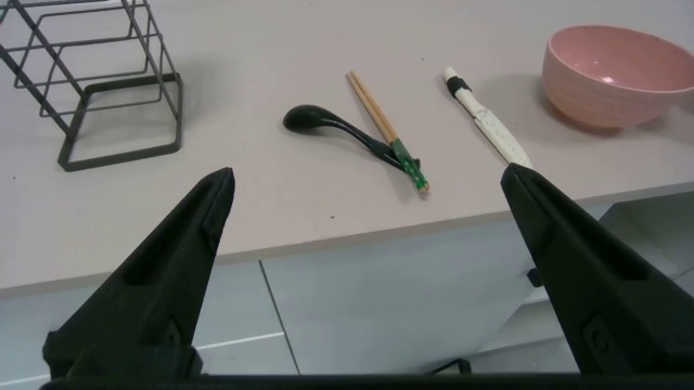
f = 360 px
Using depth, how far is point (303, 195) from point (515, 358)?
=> approximately 927 millimeters
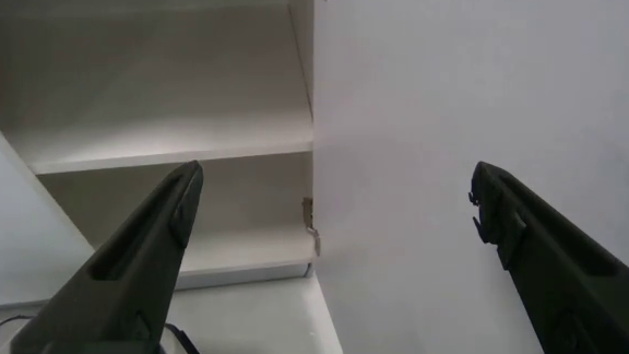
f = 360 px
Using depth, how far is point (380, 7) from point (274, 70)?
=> approximately 382 millimeters
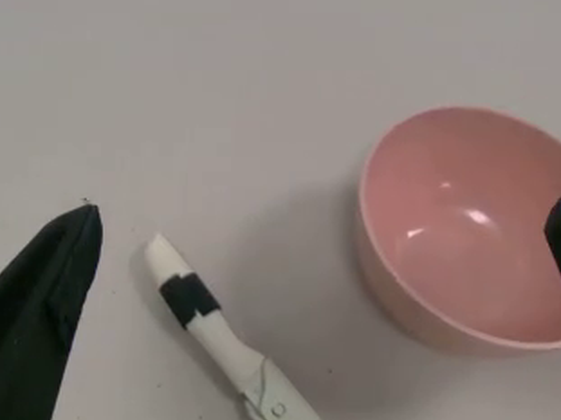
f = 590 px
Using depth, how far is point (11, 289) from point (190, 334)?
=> approximately 231 millimeters
